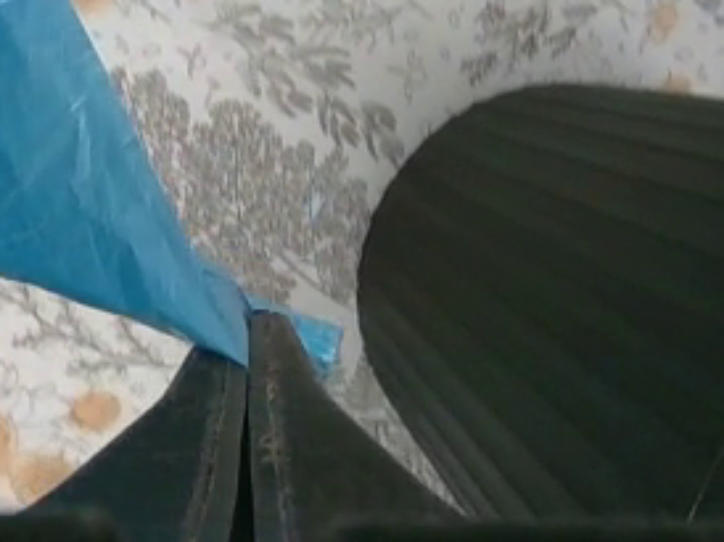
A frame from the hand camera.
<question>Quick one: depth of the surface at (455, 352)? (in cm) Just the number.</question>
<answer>36.7</answer>
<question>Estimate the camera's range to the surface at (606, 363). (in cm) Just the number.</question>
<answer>28.0</answer>
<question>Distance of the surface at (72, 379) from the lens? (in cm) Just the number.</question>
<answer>44.3</answer>
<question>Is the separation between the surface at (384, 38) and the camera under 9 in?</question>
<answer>No</answer>
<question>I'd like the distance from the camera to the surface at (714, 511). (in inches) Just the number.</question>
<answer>8.8</answer>
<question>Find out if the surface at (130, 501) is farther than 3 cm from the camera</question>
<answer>Yes</answer>
